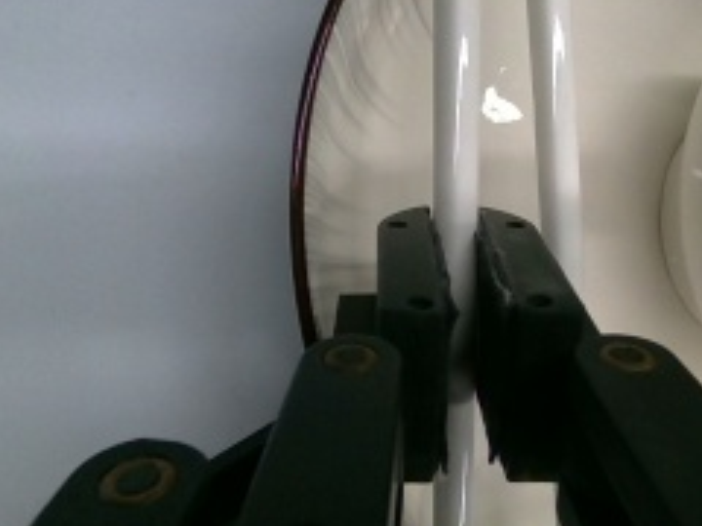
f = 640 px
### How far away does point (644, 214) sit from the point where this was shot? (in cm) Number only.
14.7

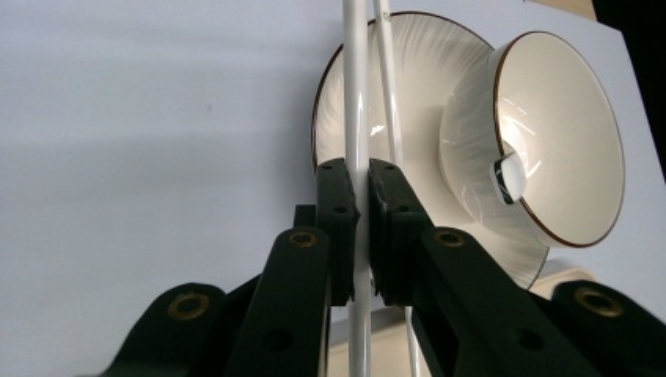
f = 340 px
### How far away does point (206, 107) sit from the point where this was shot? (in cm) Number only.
17.2

